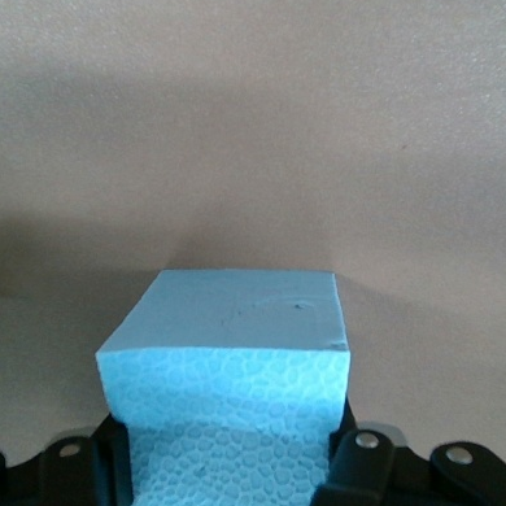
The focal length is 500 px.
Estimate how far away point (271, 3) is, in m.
0.15
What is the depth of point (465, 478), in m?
0.10
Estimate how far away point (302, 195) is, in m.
0.16
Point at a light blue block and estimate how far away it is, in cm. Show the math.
Position in the image: (225, 366)
Edge pixels: (107, 396), (344, 396)
Span in the image = 344 - 107 = 237 px
Actual span ≈ 5.6 cm
Distance from the camera = focal length × actual span / span in the image = 500 × 5.6 / 237 = 11.8 cm
